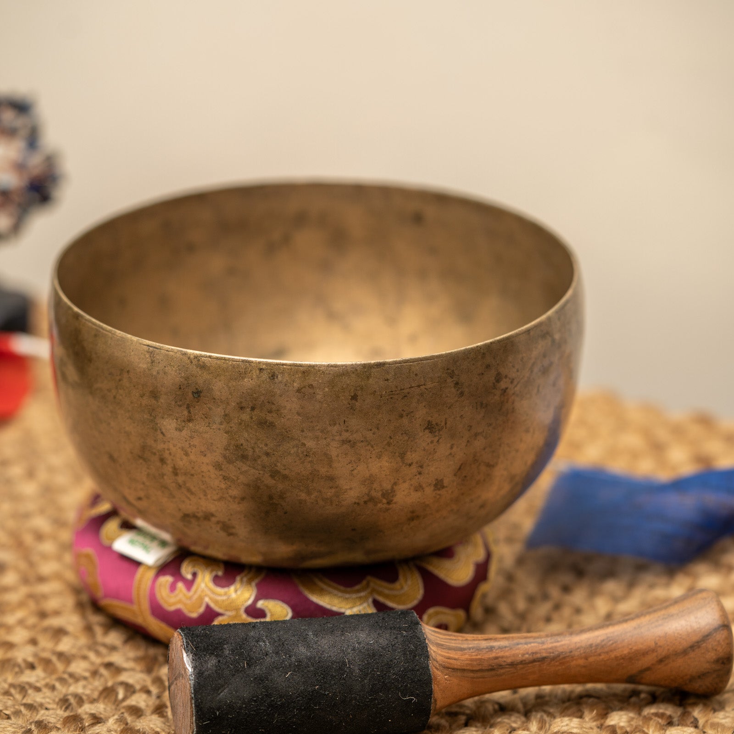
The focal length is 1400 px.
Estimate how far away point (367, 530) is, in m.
0.43
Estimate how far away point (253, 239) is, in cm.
58.2
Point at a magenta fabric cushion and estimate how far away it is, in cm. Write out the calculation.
Pixel: (270, 587)
Edge pixels: (79, 575), (481, 590)
Apparent size = √((481 - 79)² + (590 - 575)²) = 402 px
Actual size ≈ 13.6 cm
Depth = focal length × actual size / apparent size = 1400 × 13.6 / 402 = 47.4 cm
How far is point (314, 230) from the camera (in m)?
0.58
